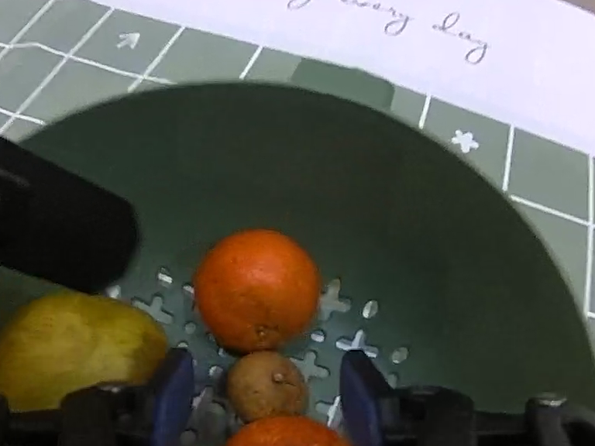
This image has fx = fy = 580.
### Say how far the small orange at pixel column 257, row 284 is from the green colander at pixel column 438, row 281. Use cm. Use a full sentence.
Measured in 3D, the distance from the small orange at pixel column 257, row 284 to the green colander at pixel column 438, row 281 is 6.1 centimetres.

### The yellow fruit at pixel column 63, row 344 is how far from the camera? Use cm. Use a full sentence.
The image puts the yellow fruit at pixel column 63, row 344 at a depth of 15.1 centimetres.

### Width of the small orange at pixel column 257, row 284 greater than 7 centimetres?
no

